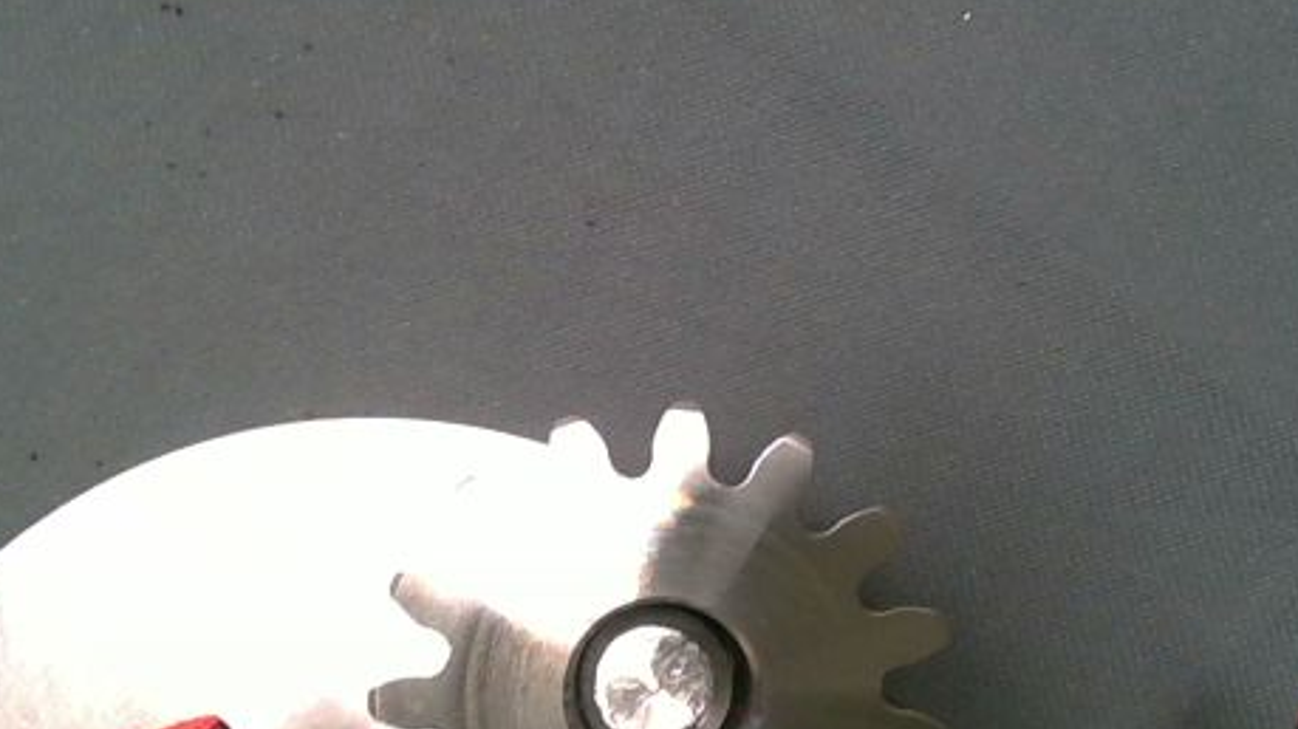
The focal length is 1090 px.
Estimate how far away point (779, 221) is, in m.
0.134
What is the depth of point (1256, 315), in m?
0.134
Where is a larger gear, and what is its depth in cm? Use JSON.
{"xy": [663, 707], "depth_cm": 9.5}
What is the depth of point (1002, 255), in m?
0.135
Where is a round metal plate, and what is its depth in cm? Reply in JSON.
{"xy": [216, 580], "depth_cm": 12.5}
